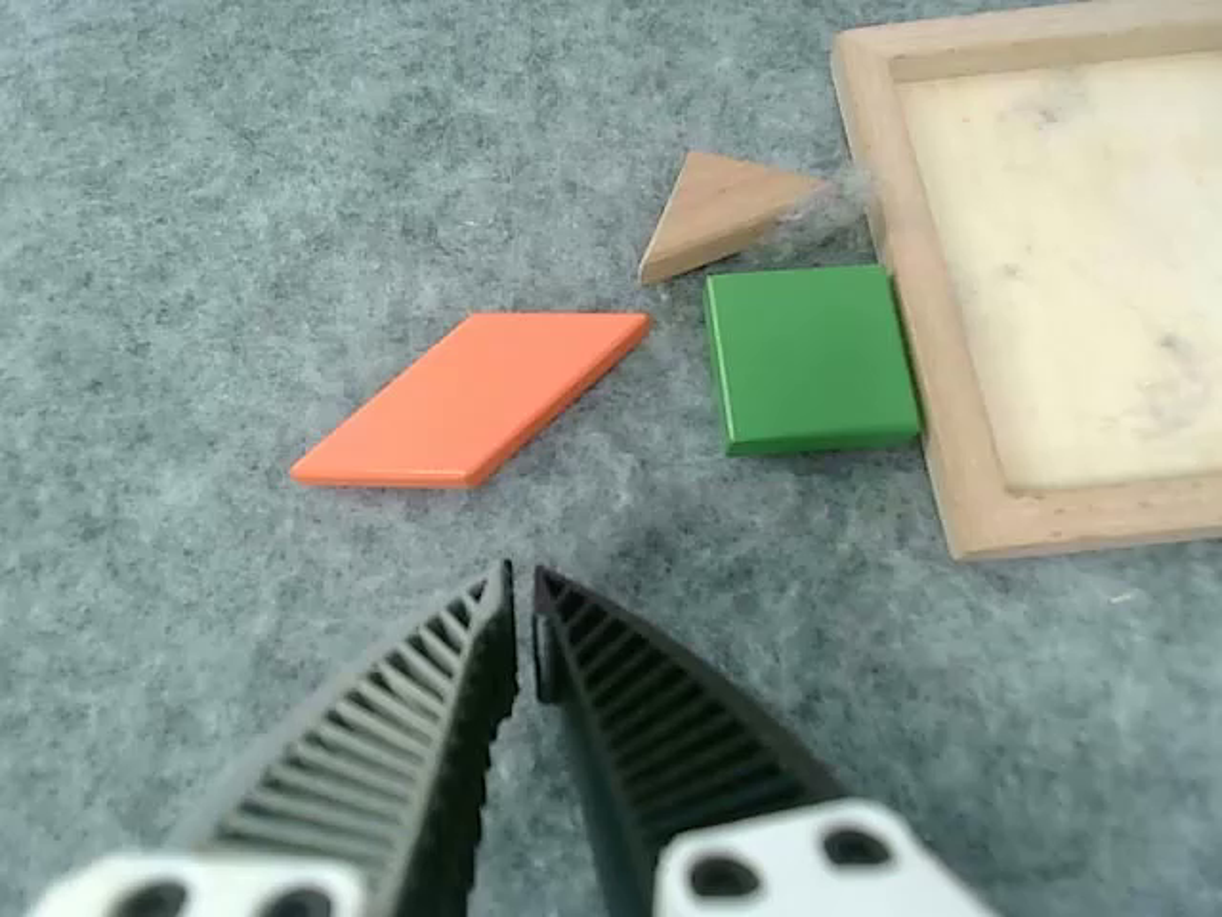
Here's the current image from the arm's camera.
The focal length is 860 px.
[request] How wide is the green square where the fingers would close on it? Report lengths in centimetres. Round it. Answer in JSON.
[reply] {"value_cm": 3}
[request] In this picture, how far from the camera is the orange parallelogram? Report lengths in centimetres. Round it. Answer in JSON.
[reply] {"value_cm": 16}
[request] How far off is the tan triangle from whoever took this picture? Report lengths in centimetres. Round it. Answer in JSON.
[reply] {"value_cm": 17}
[request] i need the depth for the green square
Report lengths in centimetres. Round it. Answer in JSON.
[reply] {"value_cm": 16}
